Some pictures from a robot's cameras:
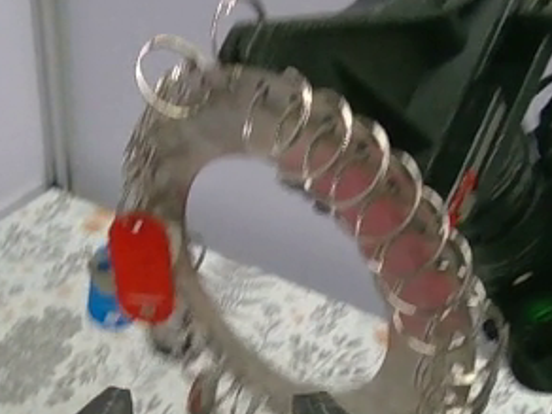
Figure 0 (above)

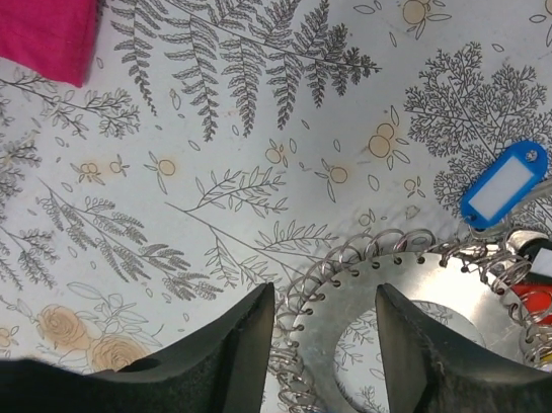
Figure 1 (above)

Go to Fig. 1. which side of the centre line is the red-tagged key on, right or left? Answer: Right
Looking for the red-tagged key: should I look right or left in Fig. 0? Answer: Left
